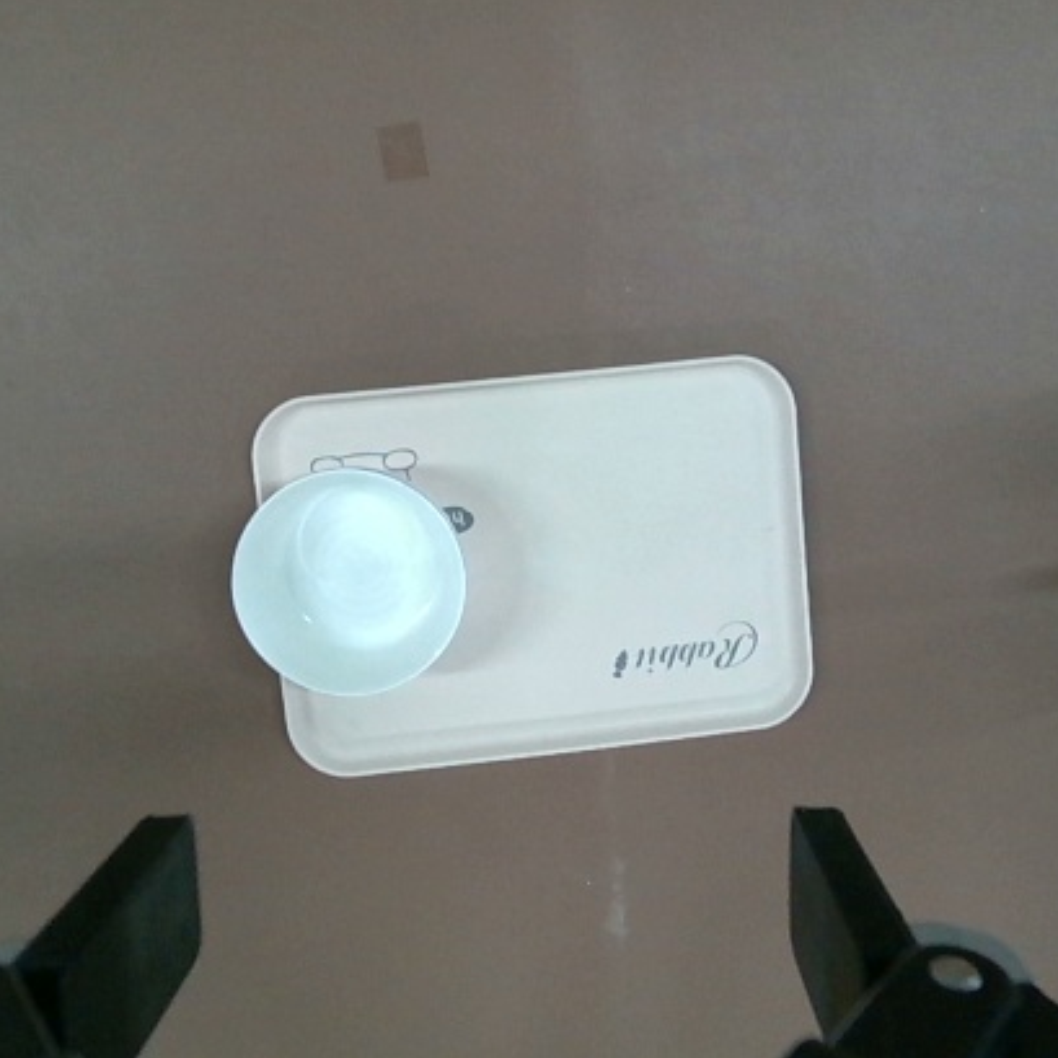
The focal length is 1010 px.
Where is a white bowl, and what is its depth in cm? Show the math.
Position in the image: (347, 583)
Edge pixels: (231, 583), (464, 583)
Span in pixels = 464 - 231 = 233 px
Real span: about 12.0 cm
Depth = focal length * real span / span in pixels = 1010 * 12.0 / 233 = 52.0 cm
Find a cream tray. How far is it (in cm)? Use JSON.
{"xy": [606, 572], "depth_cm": 58.2}
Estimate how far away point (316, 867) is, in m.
0.590
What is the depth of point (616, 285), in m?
0.566
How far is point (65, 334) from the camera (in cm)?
54.9
